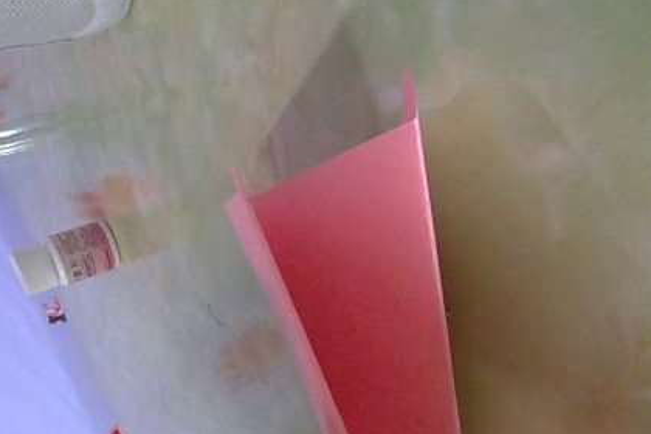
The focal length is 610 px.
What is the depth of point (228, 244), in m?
0.204
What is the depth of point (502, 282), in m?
0.107
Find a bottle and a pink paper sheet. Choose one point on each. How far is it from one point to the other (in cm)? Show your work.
Bottle: at (87, 251), depth ≈ 32.6 cm
Pink paper sheet: at (338, 244), depth ≈ 11.5 cm
Difference across the image ≈ 14.0 cm
Depth difference = 32.6 - 11.5 = 21.1 cm
Total distance = sqrt(difference across the image^2 + depth difference^2) = sqrt(14.0^2 + 21.1^2) = 25.3 cm
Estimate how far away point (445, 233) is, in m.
0.114
